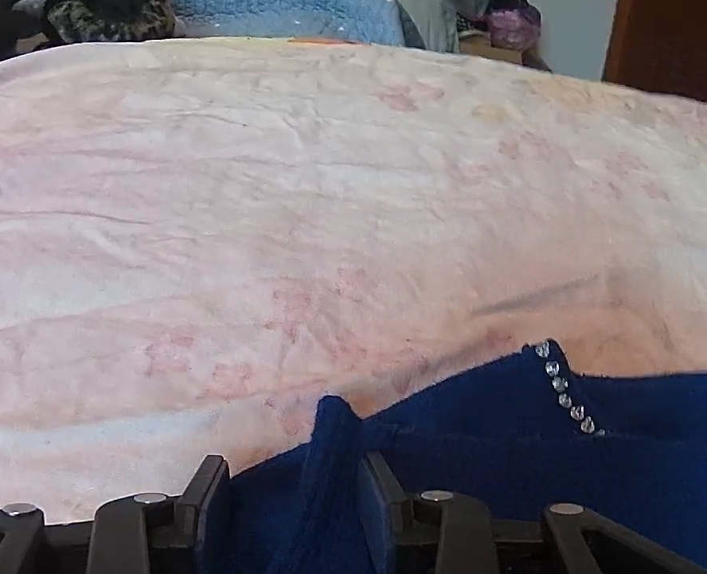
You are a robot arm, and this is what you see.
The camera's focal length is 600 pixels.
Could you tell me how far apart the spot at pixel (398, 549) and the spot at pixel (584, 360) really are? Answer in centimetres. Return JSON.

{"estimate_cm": 14.3}

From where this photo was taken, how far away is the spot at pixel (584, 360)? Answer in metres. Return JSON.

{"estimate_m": 0.214}

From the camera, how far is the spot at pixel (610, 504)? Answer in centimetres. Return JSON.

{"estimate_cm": 14.5}

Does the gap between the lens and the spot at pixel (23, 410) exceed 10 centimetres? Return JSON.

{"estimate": true}

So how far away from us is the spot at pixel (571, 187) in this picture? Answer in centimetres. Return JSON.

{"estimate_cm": 32.6}

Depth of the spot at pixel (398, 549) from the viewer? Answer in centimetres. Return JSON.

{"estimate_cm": 9.6}

